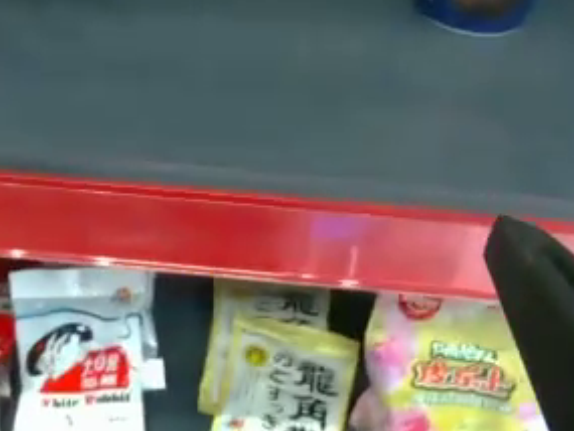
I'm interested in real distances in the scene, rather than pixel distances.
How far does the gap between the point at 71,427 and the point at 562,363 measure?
578mm

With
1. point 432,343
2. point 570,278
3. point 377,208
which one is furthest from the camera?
point 432,343

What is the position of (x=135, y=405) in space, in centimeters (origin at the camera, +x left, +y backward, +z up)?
(14.6, -62.4, -18.6)

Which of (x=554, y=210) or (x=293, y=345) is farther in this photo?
(x=293, y=345)

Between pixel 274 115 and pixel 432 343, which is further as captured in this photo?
pixel 432 343

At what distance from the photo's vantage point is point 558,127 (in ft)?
1.112

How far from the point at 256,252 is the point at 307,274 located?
0.025m

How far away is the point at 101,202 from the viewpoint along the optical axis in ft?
0.883

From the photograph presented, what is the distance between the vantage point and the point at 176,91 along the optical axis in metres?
0.325

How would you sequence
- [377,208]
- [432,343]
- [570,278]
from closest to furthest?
[570,278]
[377,208]
[432,343]

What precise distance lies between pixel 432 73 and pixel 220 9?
0.124 metres

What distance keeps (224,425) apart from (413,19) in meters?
0.408

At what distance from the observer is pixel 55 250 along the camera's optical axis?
275 mm

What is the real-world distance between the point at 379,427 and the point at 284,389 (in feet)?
0.316

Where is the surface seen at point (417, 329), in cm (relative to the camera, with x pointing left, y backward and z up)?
(-10.7, -57.1, -9.6)

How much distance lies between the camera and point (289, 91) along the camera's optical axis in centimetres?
33.6

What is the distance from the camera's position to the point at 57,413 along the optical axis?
605mm

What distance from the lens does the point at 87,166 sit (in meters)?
0.274

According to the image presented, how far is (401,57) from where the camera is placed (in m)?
0.371

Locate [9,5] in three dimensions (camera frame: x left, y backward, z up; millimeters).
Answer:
(160, -372, 122)

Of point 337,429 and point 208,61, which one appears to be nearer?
point 208,61

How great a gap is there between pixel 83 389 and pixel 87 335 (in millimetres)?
56

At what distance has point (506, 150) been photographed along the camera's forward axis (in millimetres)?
321
